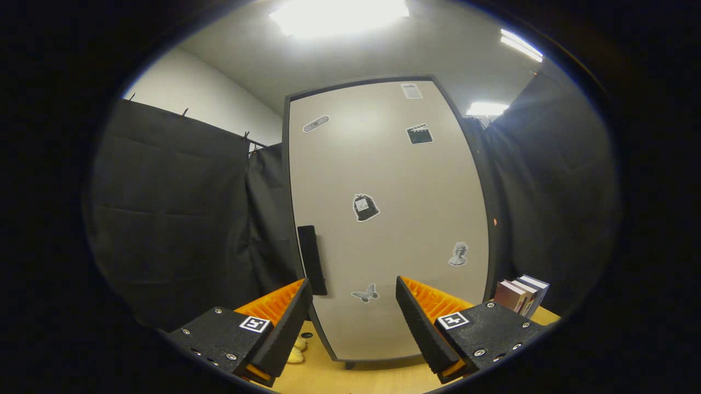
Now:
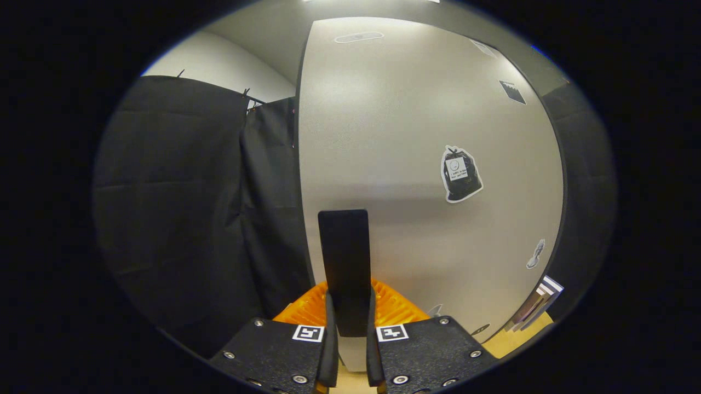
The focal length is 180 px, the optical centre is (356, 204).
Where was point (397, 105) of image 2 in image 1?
[329, 177]
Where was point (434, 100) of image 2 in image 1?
[348, 170]
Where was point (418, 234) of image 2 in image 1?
[343, 238]
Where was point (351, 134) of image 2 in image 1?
[309, 194]
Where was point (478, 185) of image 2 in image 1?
[376, 211]
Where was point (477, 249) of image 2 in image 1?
[381, 246]
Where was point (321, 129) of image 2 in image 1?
[297, 193]
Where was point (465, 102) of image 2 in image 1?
[368, 165]
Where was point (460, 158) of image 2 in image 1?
[363, 199]
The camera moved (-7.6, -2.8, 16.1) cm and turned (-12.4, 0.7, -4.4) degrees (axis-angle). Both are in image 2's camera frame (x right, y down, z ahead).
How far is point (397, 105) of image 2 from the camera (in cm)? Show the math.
In image 1: (329, 177)
Lens distortion: too large to triangulate
Estimated depth ≈ 12.2 cm
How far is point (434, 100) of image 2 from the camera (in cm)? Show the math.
In image 1: (348, 170)
Lens distortion: too large to triangulate
Estimated depth ≈ 11.8 cm
